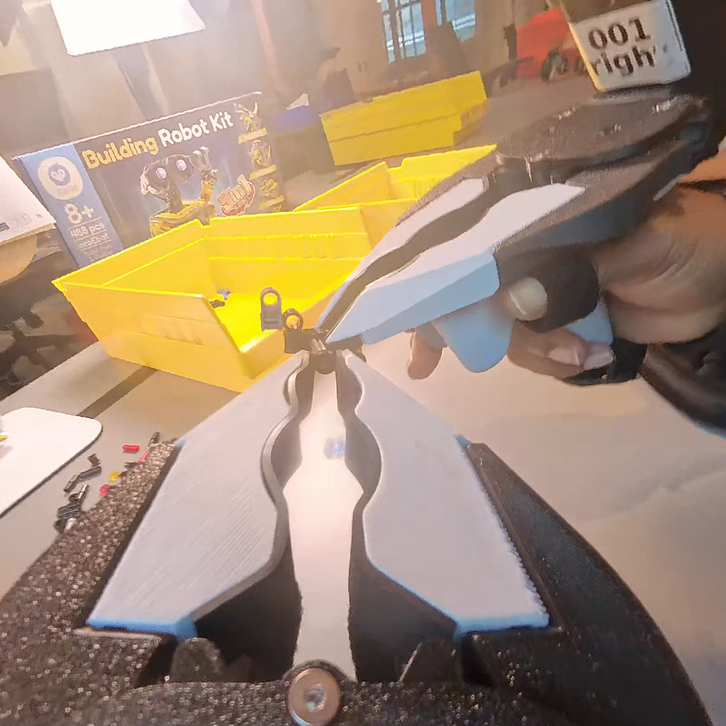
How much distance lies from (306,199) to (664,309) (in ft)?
2.46

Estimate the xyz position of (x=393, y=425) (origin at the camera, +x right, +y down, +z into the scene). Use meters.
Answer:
(0.006, 0.015, 0.102)

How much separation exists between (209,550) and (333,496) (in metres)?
0.22

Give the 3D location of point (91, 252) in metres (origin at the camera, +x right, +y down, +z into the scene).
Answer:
(-0.345, -0.135, 0.573)

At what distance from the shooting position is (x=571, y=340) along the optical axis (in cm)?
22.0

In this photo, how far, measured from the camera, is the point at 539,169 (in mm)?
195

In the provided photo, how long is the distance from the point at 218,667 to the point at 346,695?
0.02m

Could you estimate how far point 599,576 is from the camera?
70 millimetres

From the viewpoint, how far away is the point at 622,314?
22.8 centimetres

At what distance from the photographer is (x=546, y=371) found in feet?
0.80

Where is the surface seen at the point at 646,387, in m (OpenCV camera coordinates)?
(0.185, 0.019, 0.319)

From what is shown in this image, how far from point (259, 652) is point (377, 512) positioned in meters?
0.17

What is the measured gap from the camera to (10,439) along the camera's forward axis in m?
0.41

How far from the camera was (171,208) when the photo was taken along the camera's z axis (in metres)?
0.62

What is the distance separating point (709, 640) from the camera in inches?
7.10

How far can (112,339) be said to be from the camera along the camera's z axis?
50.8 cm

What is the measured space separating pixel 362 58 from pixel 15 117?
3.36 metres
